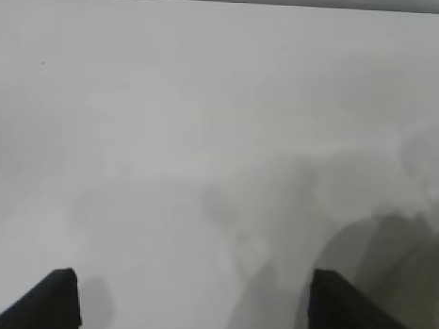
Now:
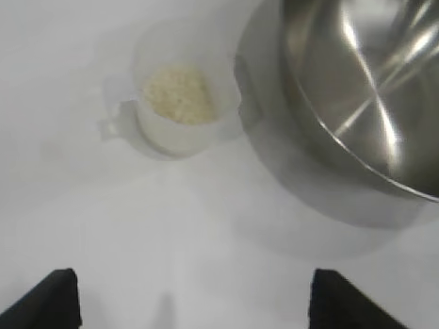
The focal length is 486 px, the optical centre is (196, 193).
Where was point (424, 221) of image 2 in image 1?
out of view
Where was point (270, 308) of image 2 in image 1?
out of view
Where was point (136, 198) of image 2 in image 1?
out of view
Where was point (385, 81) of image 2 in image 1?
out of view
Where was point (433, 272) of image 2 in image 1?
out of view
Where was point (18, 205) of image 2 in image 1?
out of view
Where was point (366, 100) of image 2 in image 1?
out of view
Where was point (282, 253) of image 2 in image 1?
out of view
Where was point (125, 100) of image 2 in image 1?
out of view
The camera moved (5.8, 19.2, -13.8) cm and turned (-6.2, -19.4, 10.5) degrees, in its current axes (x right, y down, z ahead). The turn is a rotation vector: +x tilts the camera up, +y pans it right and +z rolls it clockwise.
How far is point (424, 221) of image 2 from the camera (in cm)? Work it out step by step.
In image 1: out of view, so can't triangulate
Depth by eye ~ 37.2 cm
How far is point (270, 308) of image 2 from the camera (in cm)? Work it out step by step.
In image 1: out of view, so can't triangulate
Depth by eye ~ 33.5 cm
